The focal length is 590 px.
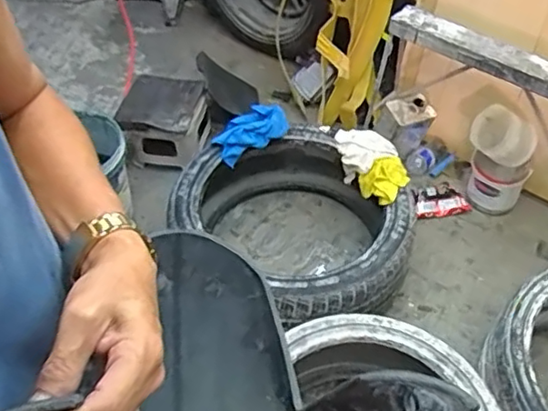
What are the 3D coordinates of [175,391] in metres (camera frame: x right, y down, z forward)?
(-0.082, 0.156, 0.502)

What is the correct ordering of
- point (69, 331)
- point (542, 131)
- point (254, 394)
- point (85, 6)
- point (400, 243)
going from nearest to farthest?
point (69, 331)
point (254, 394)
point (400, 243)
point (542, 131)
point (85, 6)

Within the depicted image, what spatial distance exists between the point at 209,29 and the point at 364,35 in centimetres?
79.6

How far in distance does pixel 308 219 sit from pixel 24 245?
150.2cm

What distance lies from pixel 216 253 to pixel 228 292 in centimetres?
3.6

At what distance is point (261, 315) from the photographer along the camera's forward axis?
507mm

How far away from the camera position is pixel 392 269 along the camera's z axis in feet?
4.735

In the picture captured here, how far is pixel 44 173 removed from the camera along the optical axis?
0.438 m

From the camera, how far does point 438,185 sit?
6.163 feet

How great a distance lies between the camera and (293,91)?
218.1 cm

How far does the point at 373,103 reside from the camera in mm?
1993

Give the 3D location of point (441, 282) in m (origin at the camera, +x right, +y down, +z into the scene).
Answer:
(0.474, 0.218, 1.649)

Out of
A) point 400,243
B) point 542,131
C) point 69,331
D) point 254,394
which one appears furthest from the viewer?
point 542,131

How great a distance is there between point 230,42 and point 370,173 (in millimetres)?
1078

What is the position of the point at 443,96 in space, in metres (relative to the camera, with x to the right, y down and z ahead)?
(0.542, -0.347, 1.857)

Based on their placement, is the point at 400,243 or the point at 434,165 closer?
the point at 400,243

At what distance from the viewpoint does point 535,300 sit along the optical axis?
4.450 feet

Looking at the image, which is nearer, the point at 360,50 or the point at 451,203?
the point at 451,203

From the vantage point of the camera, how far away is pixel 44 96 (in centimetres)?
47.8

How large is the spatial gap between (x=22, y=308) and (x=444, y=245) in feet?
5.224

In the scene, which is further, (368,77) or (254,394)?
(368,77)

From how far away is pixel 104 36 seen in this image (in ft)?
7.983

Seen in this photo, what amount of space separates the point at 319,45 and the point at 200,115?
45.1 centimetres
